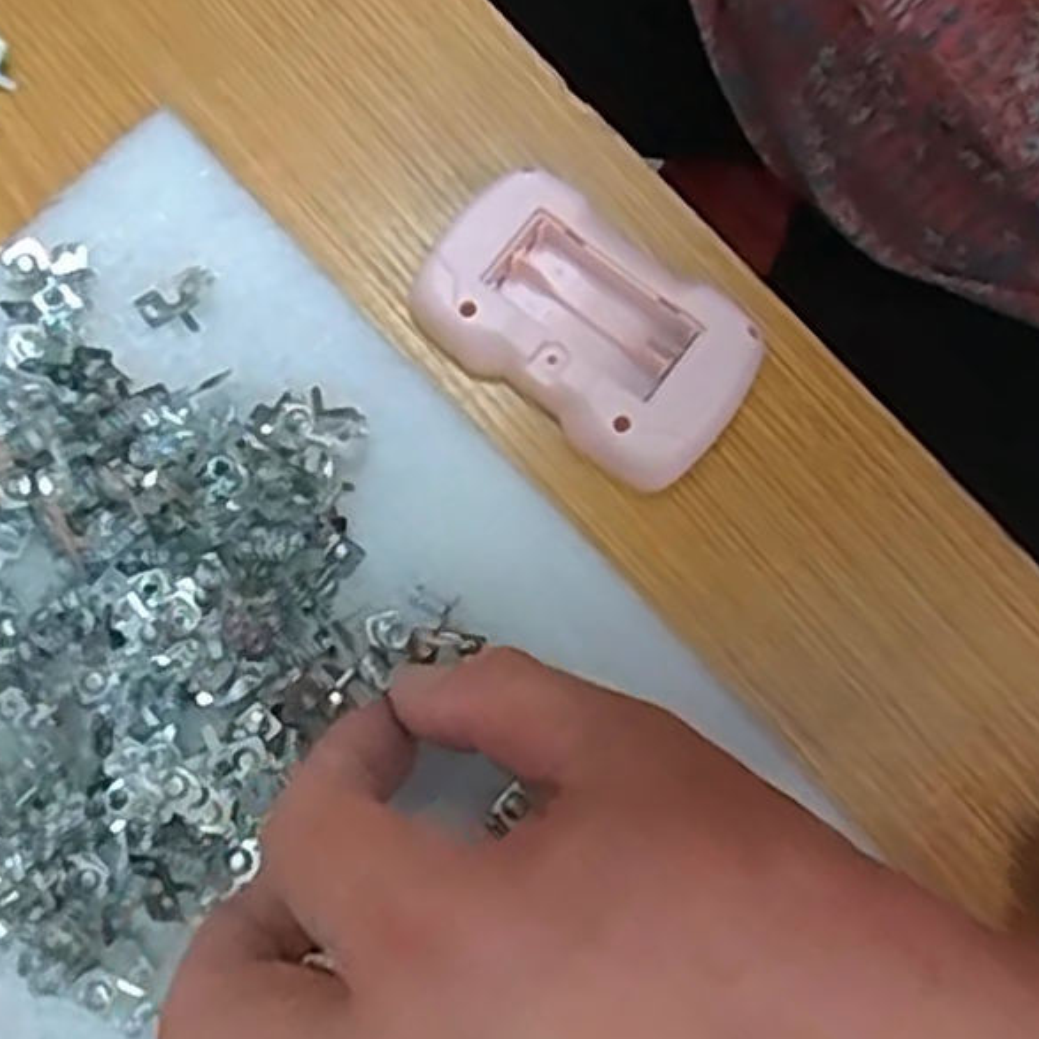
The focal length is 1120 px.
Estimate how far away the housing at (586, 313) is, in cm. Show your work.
Endpoints: (448, 228), (728, 427)
True size: about 8.8 cm
Apparent size = sqrt((728 - 448)^2 + (427 - 228)^2) = 344 px
Distance from the camera = focal length * true size / apparent size = 1120 * 8.8 / 344 = 28.7 cm
